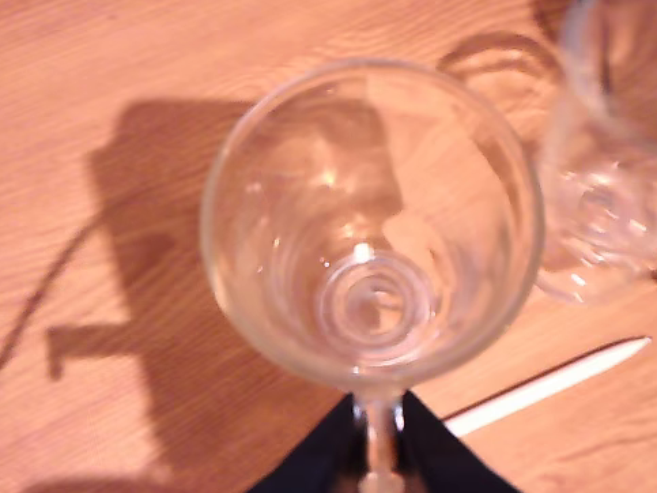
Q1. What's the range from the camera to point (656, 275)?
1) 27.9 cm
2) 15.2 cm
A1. 1

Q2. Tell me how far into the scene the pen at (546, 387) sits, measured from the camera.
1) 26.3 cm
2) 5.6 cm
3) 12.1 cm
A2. 1

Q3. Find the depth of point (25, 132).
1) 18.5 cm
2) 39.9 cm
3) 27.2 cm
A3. 3

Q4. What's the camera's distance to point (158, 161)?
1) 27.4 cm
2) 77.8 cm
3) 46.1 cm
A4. 1

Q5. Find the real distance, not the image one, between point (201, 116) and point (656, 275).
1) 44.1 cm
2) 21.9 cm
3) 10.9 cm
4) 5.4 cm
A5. 2

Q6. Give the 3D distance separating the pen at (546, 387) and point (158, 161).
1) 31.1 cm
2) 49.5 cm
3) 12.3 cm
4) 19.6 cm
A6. 4

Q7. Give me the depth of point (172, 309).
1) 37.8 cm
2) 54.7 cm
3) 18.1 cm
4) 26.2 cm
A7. 4

